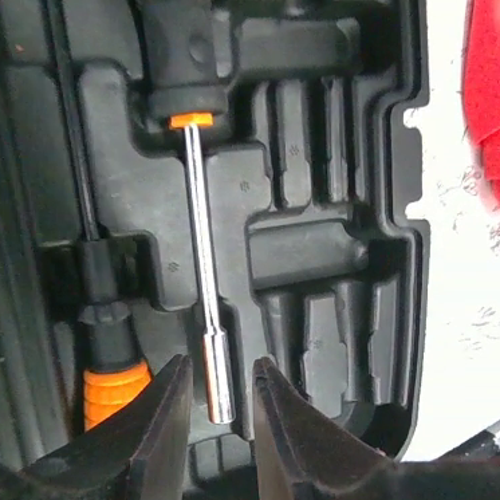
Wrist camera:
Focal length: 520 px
For someone behind the camera facing the same way, is the screwdriver near 173,0 on their left-hand side?
Answer:
Yes.
If the robot kept only the right half of the image, would the screwdriver near 173,0 still be visible?
Answer:
No.
